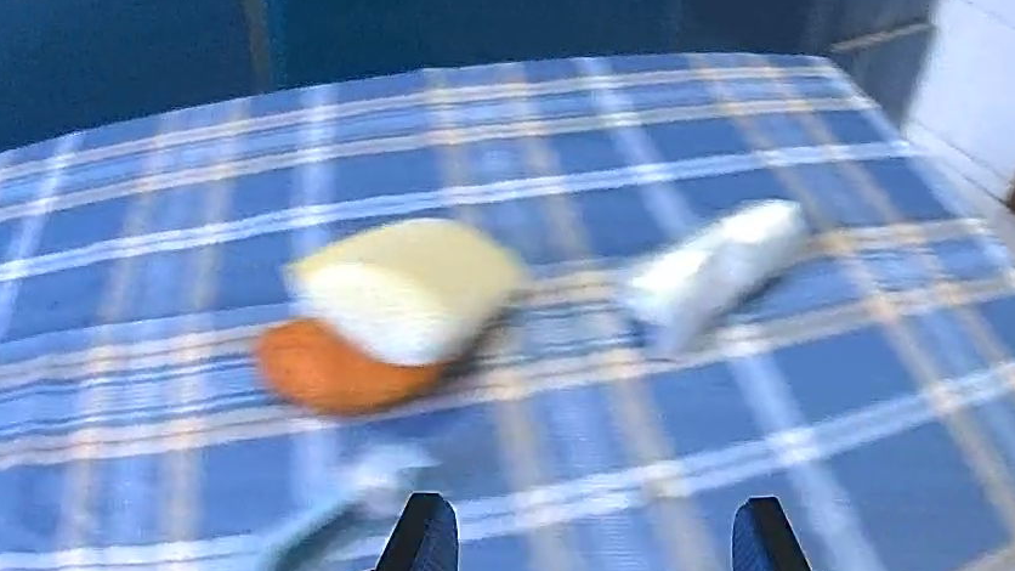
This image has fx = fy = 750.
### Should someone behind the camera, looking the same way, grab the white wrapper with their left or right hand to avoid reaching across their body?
Right

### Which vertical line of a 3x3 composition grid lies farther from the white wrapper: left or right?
Left

